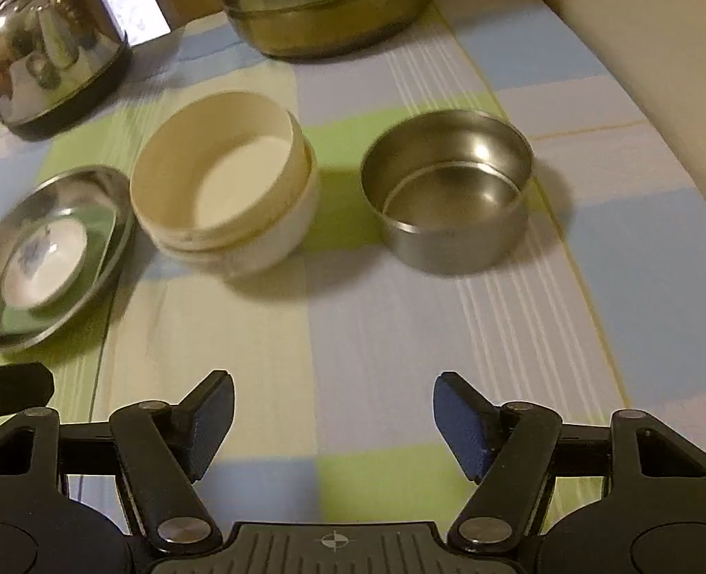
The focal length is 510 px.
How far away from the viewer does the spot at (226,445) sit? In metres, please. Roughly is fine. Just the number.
0.29
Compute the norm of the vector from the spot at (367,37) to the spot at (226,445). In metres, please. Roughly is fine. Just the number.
0.40
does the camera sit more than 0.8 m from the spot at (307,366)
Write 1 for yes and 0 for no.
0
